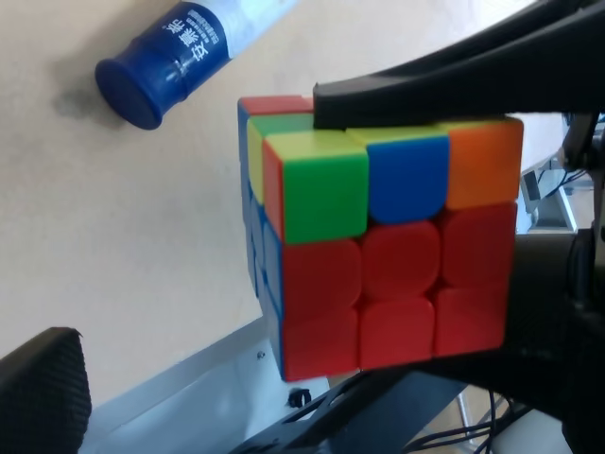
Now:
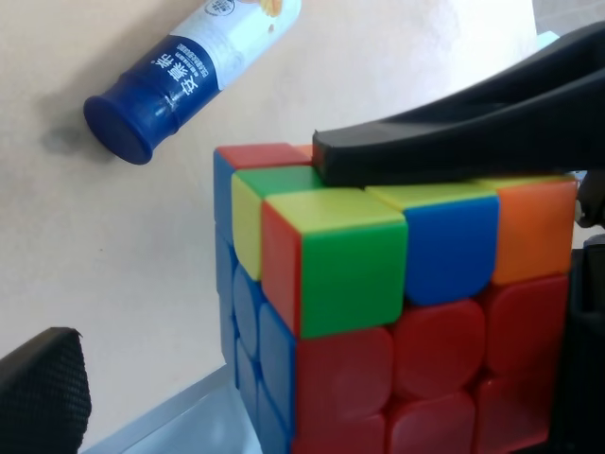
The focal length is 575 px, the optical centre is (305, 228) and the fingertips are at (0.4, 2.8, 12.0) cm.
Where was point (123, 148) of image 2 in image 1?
[133, 112]
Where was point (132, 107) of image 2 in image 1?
[143, 70]
